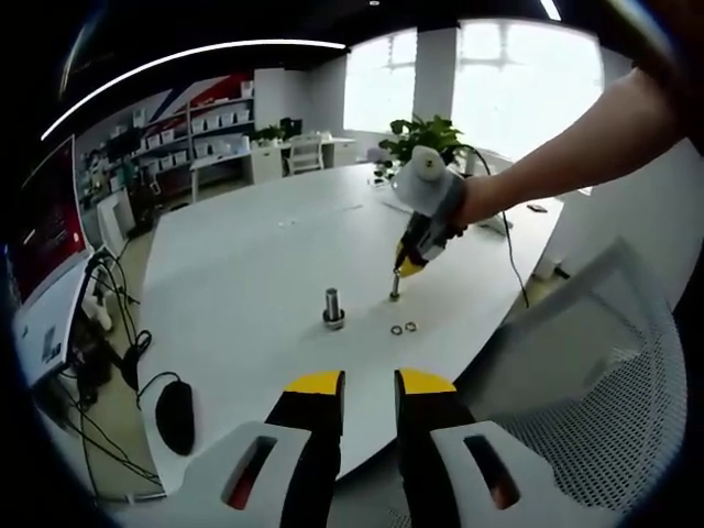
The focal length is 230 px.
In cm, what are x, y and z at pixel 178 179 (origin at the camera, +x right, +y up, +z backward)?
(-417.8, 195.4, -368.4)

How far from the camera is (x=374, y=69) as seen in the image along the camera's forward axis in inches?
121.38

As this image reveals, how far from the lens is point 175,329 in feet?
1.05

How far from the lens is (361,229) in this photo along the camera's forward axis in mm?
654

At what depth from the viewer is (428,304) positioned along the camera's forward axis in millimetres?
419

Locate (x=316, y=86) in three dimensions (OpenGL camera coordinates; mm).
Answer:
(-1194, 4387, -4308)

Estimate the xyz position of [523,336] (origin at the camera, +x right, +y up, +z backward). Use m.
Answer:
(0.258, -0.113, -0.307)

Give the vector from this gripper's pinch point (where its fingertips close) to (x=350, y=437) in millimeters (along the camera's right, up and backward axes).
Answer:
(-16, -154, -101)

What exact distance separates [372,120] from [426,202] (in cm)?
425.7

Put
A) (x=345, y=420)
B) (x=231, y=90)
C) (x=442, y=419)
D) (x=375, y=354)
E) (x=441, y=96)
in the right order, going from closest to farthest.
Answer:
(x=442, y=419) → (x=345, y=420) → (x=375, y=354) → (x=441, y=96) → (x=231, y=90)

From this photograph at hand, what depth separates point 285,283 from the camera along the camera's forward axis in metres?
0.45

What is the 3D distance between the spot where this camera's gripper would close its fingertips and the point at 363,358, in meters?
0.22

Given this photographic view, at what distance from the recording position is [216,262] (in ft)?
1.64

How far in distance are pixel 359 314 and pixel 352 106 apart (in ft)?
15.61

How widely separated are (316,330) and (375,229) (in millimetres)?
379

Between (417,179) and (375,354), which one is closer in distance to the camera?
(417,179)

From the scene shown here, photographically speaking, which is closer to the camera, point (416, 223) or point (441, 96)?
point (416, 223)

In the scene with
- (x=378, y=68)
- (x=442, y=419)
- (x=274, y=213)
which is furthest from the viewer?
(x=378, y=68)

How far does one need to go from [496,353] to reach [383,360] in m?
0.20

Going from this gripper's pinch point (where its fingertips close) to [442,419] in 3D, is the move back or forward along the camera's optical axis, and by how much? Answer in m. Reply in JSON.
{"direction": "back", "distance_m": 0.057}

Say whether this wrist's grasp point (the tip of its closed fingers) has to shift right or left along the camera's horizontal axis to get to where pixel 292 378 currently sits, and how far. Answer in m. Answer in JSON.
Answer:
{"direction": "left", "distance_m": 0.100}

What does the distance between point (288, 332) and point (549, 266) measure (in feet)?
8.01

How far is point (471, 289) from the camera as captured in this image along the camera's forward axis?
0.46 m

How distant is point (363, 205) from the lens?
2.657 ft

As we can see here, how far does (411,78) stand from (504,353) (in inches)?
154.48

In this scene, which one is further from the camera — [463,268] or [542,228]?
[542,228]

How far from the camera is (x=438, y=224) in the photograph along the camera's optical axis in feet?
0.96
